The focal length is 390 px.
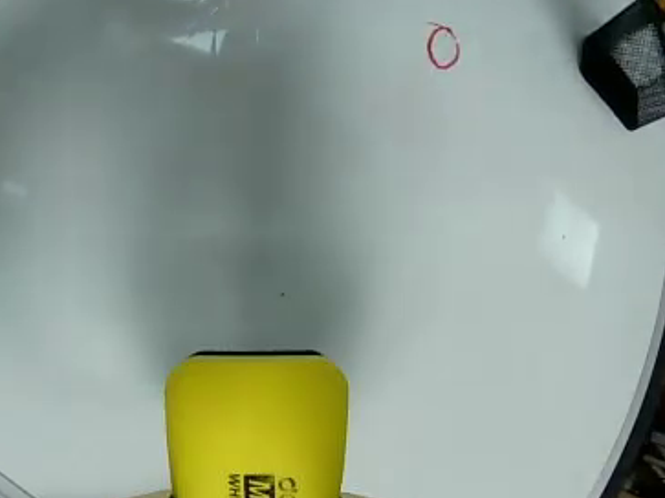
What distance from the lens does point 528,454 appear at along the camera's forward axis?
18.8 centimetres

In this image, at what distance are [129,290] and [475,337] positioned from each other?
0.563 ft

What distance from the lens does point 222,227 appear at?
0.557ft

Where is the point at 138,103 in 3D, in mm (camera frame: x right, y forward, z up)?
(-94, 172, 80)

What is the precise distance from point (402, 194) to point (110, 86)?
0.529 feet

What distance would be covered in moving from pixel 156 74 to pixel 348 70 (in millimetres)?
101

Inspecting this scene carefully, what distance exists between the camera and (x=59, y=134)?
0.526 feet

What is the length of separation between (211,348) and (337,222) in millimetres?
82

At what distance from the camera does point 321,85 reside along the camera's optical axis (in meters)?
0.193

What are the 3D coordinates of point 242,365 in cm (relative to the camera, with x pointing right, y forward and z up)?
(-2.3, 9.3, -2.9)

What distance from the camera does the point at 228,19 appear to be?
0.191 m

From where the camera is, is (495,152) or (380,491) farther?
(495,152)

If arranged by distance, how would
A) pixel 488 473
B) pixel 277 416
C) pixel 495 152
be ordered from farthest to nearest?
pixel 495 152 → pixel 488 473 → pixel 277 416

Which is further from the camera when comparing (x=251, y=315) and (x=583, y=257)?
(x=583, y=257)

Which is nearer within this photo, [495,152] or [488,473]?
[488,473]

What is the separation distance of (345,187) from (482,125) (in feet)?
0.329

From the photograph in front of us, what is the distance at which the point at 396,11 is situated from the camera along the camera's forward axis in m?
0.216

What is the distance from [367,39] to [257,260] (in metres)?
0.148

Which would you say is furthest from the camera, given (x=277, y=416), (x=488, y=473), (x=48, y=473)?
(x=488, y=473)

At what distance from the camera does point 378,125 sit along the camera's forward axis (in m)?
0.196

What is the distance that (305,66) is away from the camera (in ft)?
0.635

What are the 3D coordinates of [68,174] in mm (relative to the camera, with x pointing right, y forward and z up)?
(-127, 158, 44)

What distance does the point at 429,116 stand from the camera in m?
0.204
